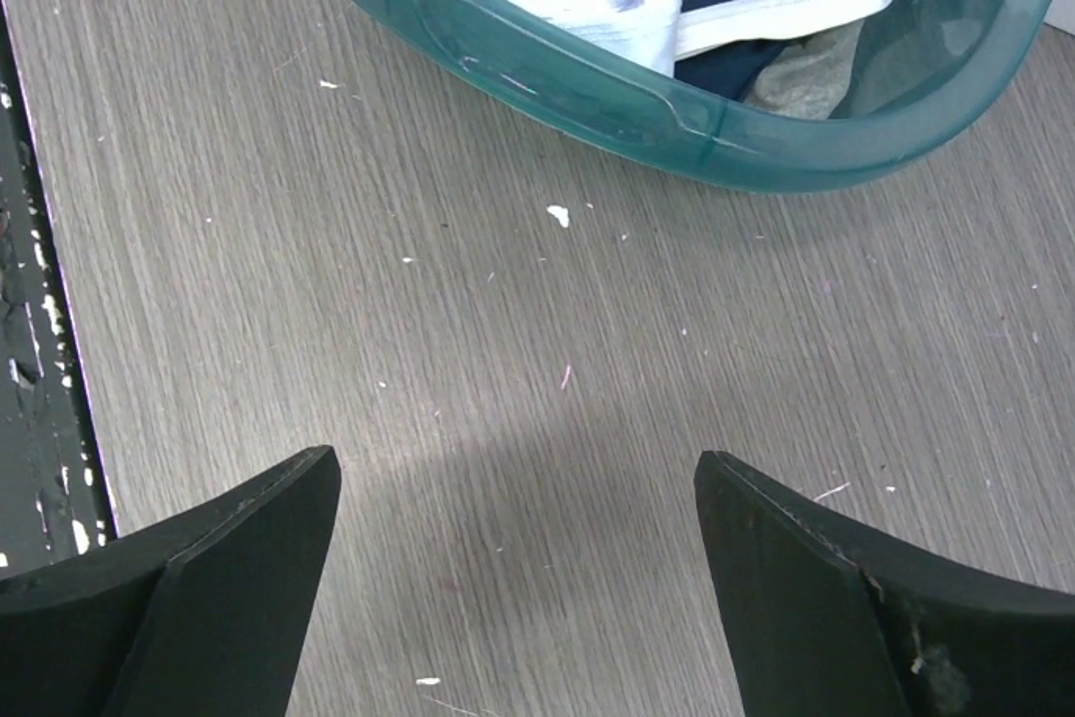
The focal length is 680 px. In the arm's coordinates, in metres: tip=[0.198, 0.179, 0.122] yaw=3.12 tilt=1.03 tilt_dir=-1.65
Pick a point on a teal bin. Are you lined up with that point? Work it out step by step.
Teal bin: at (941, 50)
Going straight down, the gripper lands at: (487, 474)
Gap right in the picture ≈ 0.145 m
Gap up in the picture ≈ 0.138 m
Picture right, in the arm's axes = (cos(yaw), sin(yaw)) = (cos(3.12), sin(3.12)) = (-1.000, 0.022)
Picture up, in the arm's axes = (-sin(yaw), cos(yaw)) = (-0.022, -1.000)
Move = gap right × picture right + gap up × picture up = 0.145 × (-1.000, 0.022) + 0.138 × (-0.022, -1.000) = (-0.148, -0.135) m
New position = tip + move = (0.198, 0.179) + (-0.148, -0.135) = (0.050, 0.044) m
Distance to move = √((-0.148)² + (-0.135)²) = 0.200 m
Lined up (within 0.02 m)? 0.200 ≥ 0.02, so no
